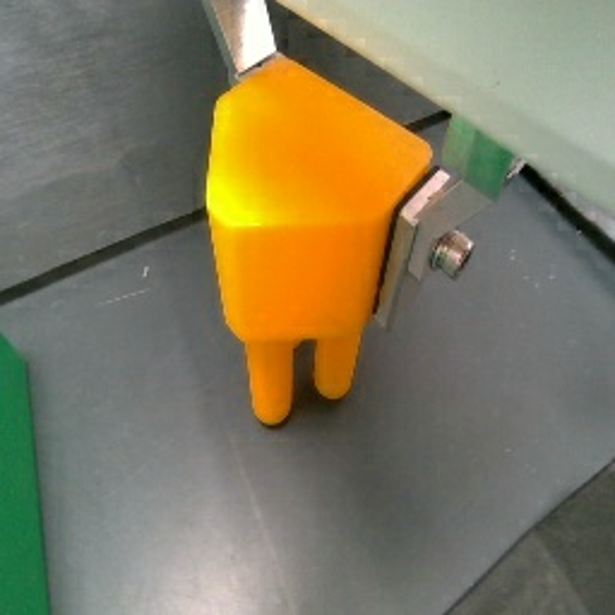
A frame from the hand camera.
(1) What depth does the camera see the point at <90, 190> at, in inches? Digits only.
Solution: 8.7
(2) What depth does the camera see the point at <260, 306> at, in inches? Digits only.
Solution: 4.7
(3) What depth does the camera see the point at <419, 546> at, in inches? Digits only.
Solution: 6.3
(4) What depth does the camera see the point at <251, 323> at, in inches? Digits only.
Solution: 4.9
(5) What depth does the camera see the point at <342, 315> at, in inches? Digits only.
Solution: 4.9
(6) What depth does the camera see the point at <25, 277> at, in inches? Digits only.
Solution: 8.4
